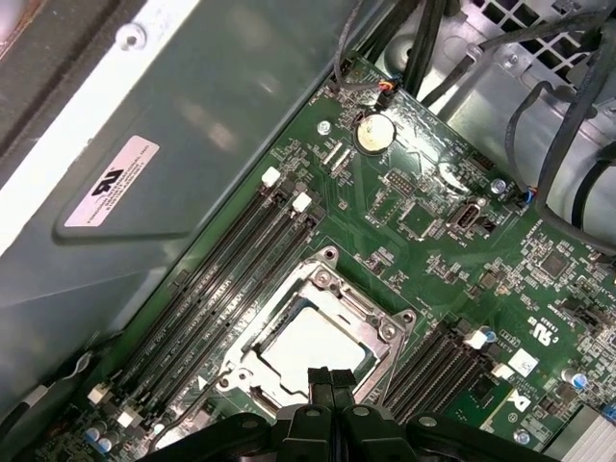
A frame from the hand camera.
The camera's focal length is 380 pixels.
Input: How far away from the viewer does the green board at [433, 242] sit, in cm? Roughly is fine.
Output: 21cm
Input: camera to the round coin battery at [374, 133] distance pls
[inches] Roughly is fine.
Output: 8in
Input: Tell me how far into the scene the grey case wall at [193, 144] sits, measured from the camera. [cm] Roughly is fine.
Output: 13cm
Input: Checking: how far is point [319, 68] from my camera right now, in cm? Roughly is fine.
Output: 19cm
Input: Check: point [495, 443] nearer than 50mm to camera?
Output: no
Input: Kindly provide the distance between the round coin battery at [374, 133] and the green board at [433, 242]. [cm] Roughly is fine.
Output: 7cm
